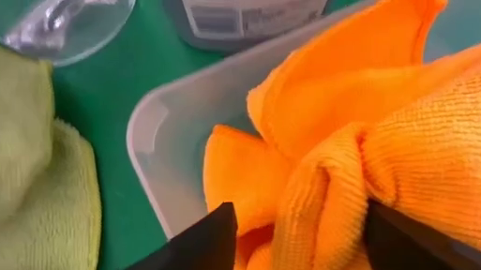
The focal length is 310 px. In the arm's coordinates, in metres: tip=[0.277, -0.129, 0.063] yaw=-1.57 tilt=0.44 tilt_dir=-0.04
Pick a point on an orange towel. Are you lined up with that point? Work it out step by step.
Orange towel: at (434, 137)
Going straight down, the gripper lands at: (296, 219)
Offset right in the image ≈ 0.035 m
Offset up in the image ≈ 0.025 m
Image right, in the arm's axes = (cos(yaw), sin(yaw)) = (cos(-1.57), sin(-1.57)) = (0.001, -1.000)
Image up, in the arm's axes = (-sin(yaw), cos(yaw)) = (1.000, 0.001)
Move = offset right × image right + offset up × image up = 0.035 × (0.001, -1.000) + 0.025 × (1.000, 0.001) = (0.025, -0.035) m
Target = tip + move = (0.277, -0.129) + (0.025, -0.035) = (0.302, -0.164) m
Distance to move = √(0.025² + (-0.035)²) = 0.043 m
Lined up (within 0.02 m)? 0.043 ≥ 0.02, so no
